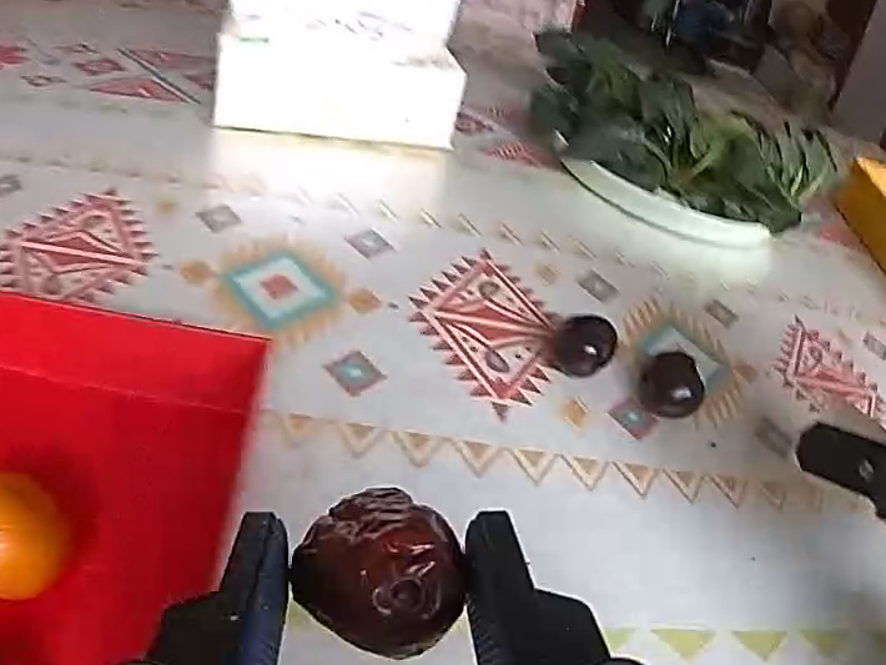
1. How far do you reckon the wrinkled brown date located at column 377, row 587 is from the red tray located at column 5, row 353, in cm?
about 19.6 centimetres
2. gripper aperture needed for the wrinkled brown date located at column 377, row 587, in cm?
about 2.7 centimetres
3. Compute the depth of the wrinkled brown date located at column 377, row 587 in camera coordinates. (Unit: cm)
about 10.6 centimetres
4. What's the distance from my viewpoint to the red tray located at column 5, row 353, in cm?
about 24.9 centimetres
